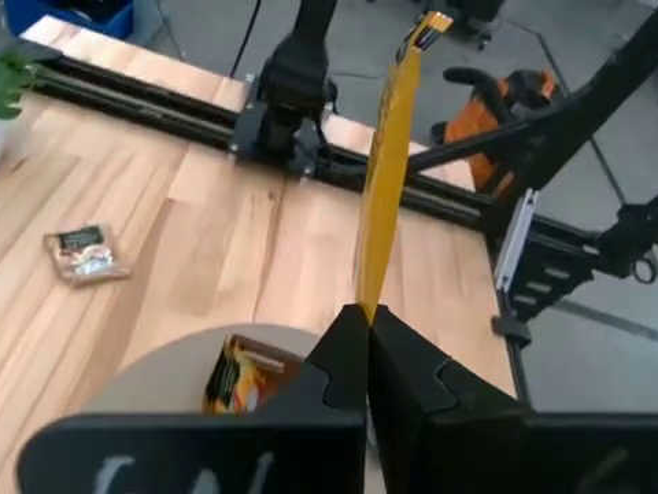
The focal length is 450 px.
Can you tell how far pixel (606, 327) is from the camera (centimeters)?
199.1 cm

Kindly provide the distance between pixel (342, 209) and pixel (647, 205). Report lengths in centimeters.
49.3 cm

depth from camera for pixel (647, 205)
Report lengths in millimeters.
705 mm

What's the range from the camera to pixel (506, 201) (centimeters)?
67.5 cm

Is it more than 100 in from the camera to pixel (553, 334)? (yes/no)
No

